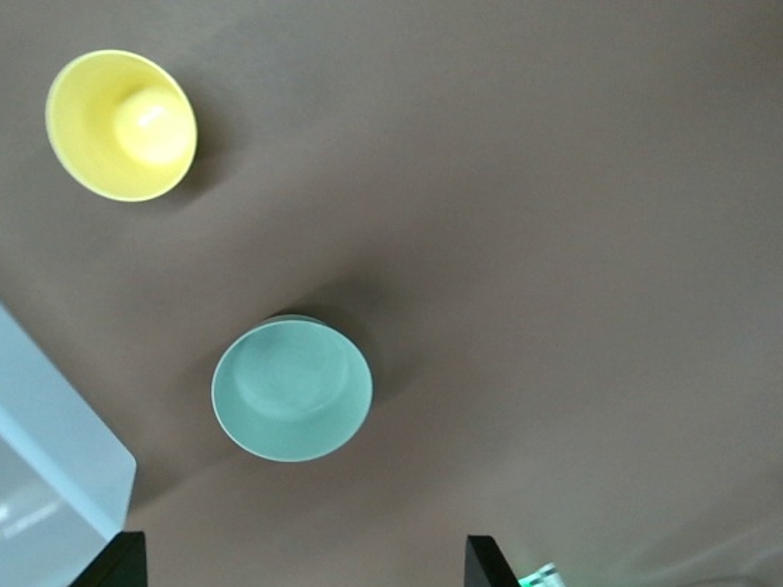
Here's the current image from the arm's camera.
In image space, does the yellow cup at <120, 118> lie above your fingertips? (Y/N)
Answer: Y.
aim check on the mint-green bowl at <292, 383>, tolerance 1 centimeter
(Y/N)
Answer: N.
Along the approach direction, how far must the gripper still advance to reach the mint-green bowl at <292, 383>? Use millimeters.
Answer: Approx. 293 millimeters.
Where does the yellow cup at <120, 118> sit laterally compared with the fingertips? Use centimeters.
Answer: About 13.6 centimeters left, I think.
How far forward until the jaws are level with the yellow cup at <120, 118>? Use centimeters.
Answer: 20.5 centimeters or so.
